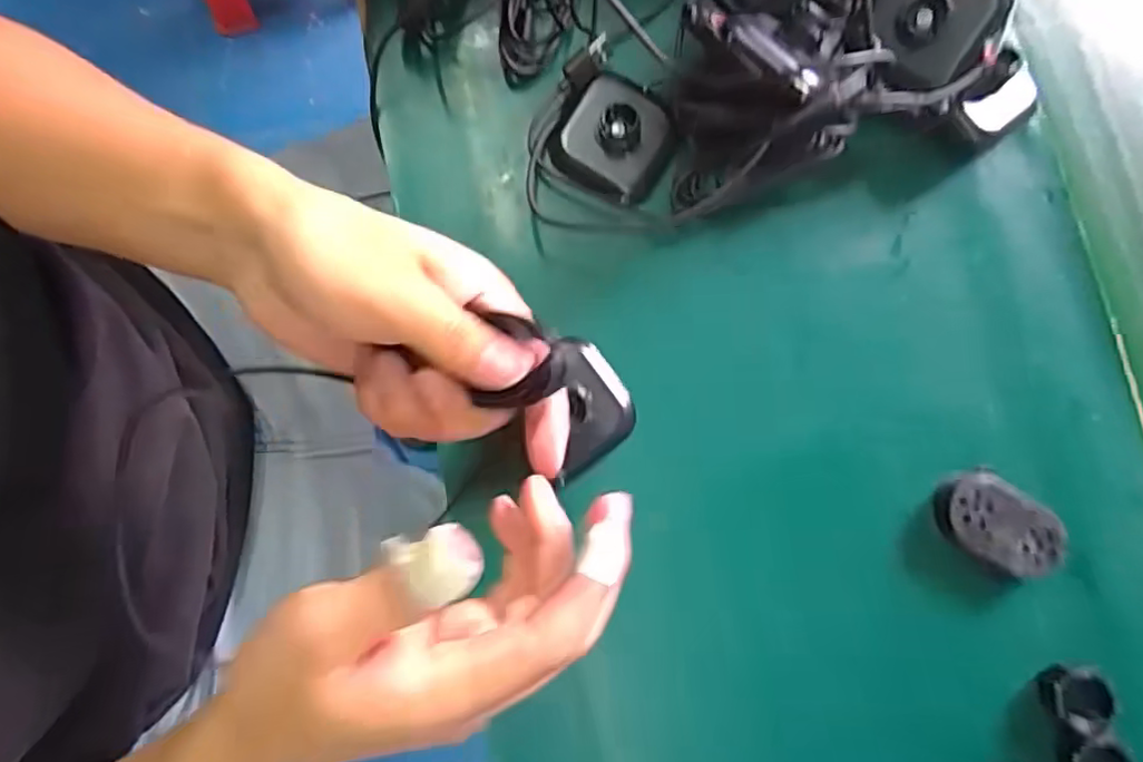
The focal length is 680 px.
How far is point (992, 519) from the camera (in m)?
0.306
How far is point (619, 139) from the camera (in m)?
0.333
